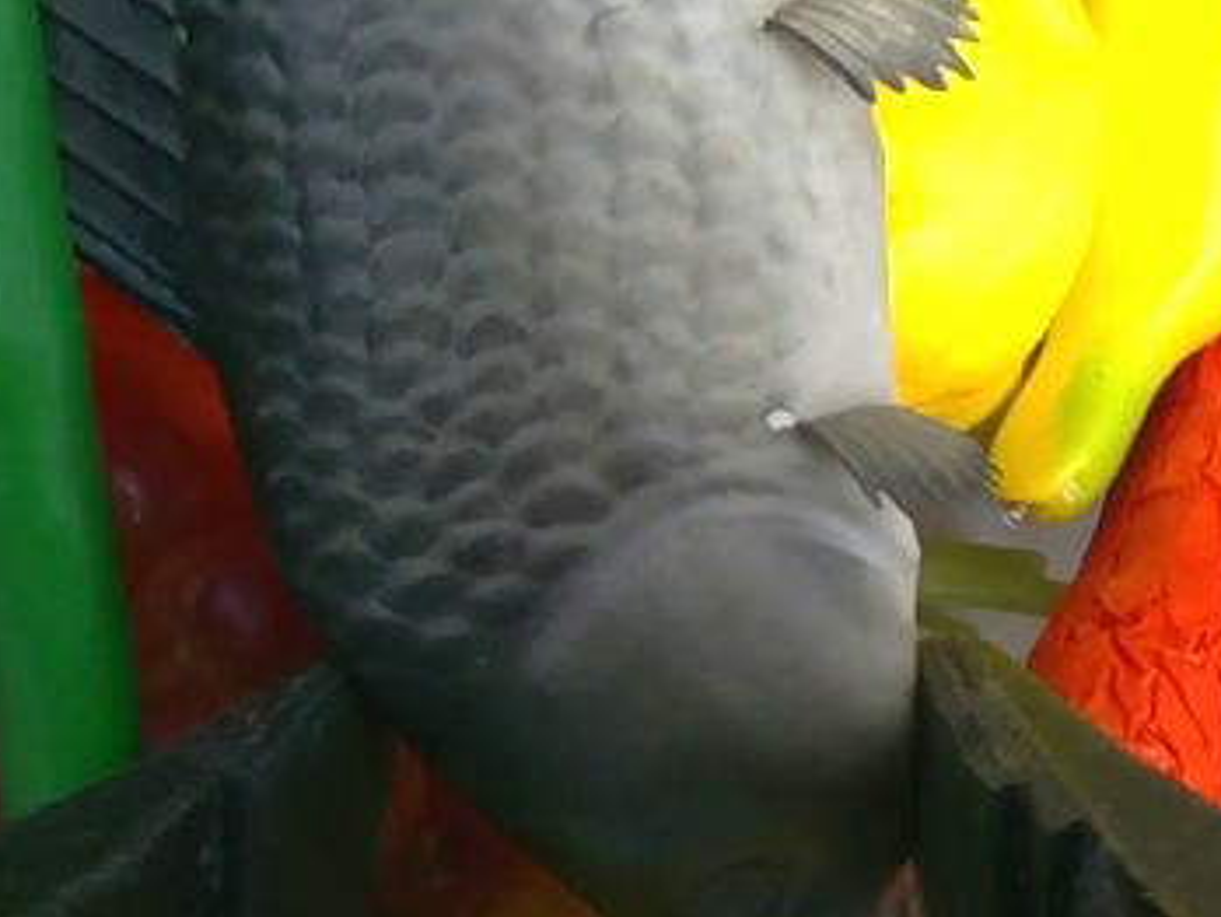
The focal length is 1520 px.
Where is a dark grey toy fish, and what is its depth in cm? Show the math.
Position in the image: (537, 260)
Opposite edges: (207, 348), (886, 320)
Span in pixels = sqrt((886 - 207)^2 + (348 - 320)^2) = 680 px
Physical span: about 5.1 cm
Depth = focal length * physical span / span in pixels = 1520 * 5.1 / 680 = 11.4 cm
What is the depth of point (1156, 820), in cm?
9.3
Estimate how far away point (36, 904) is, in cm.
8.0
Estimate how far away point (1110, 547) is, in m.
0.180
